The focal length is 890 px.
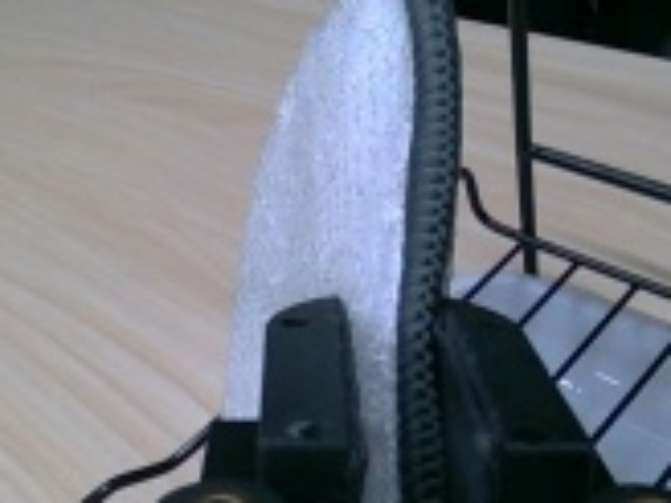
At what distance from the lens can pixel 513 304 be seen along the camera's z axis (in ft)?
0.850

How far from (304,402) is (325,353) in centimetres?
1.1

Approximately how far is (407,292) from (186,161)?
30.2 centimetres

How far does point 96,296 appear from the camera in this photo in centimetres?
33.5

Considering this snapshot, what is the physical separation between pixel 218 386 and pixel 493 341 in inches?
8.10

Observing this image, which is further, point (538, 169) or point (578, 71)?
point (578, 71)

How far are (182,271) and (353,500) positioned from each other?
0.266 metres

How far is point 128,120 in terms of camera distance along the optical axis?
1.401 ft

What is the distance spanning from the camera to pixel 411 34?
0.128 m

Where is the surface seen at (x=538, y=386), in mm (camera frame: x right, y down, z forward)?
(19, 13, 83)

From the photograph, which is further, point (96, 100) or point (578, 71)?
point (96, 100)

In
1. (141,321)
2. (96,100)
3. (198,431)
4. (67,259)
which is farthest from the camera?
(96,100)

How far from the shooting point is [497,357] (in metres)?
0.089

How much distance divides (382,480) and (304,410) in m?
0.014

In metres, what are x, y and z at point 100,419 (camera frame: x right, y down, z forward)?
(-0.078, 0.055, 0.288)

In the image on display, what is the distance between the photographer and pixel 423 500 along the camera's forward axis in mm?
84

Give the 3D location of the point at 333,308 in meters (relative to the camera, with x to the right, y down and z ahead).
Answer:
(0.000, 0.007, 0.106)

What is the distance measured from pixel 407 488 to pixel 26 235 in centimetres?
32.1

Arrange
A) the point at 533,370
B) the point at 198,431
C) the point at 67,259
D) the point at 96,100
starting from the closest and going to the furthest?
the point at 533,370
the point at 198,431
the point at 67,259
the point at 96,100

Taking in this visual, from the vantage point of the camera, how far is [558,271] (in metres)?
0.265

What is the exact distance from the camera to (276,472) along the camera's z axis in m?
0.074

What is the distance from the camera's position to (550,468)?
2.85 inches

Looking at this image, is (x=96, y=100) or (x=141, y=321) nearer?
(x=141, y=321)
